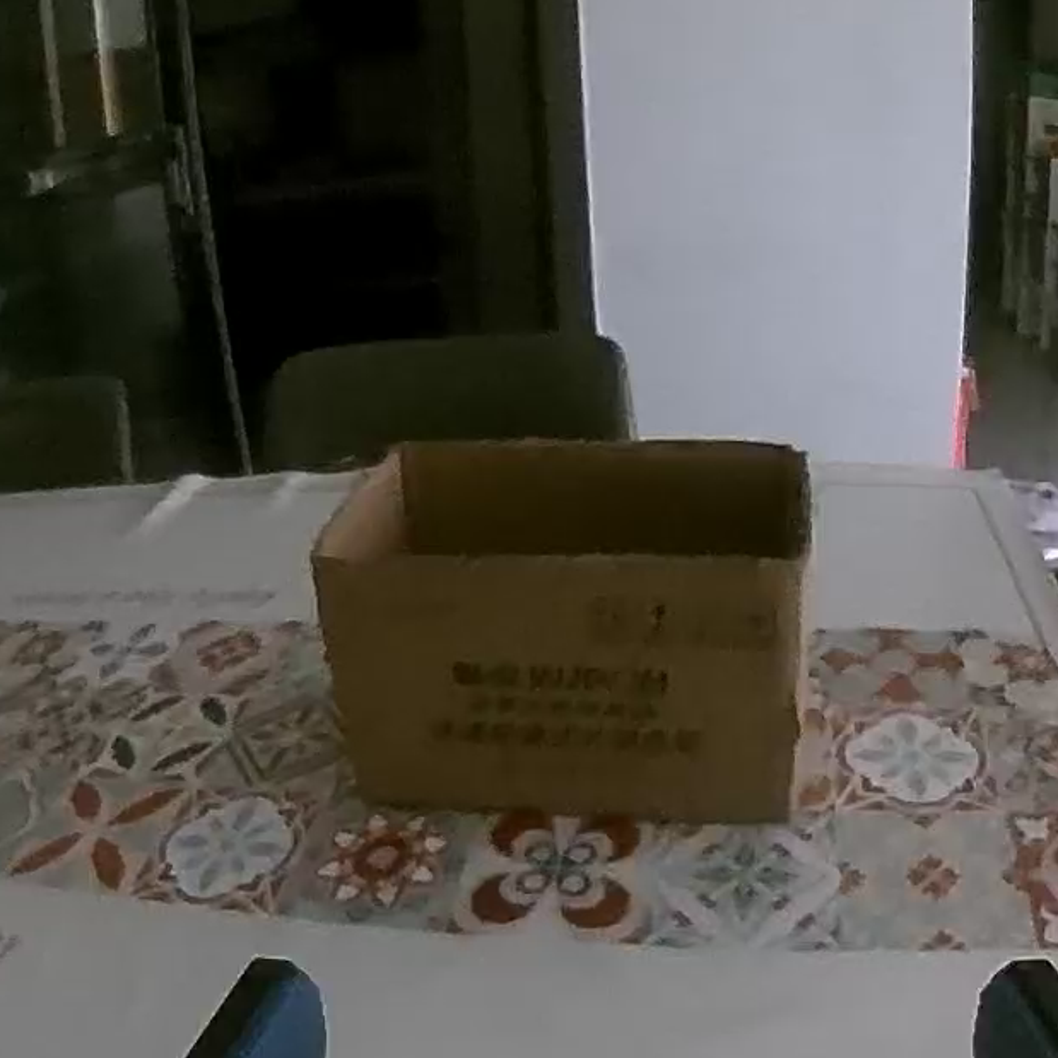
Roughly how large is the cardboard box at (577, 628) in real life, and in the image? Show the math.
Real span ≈ 22.7 cm
Edges: (322, 622), (804, 634)
Span in the image = √((804 − 322)² + (634 − 622)²) = 482 px
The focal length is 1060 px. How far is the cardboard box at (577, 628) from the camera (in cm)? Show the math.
Distance = focal length × real span / span in the image = 1060 × 22.7 / 482 = 49.9 cm
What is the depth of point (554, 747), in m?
0.51
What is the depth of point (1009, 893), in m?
0.48
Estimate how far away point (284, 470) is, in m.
1.00
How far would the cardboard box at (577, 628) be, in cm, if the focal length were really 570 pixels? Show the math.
Distance = focal length × real span / span in the image = 570 × 22.7 / 482 = 26.8 cm
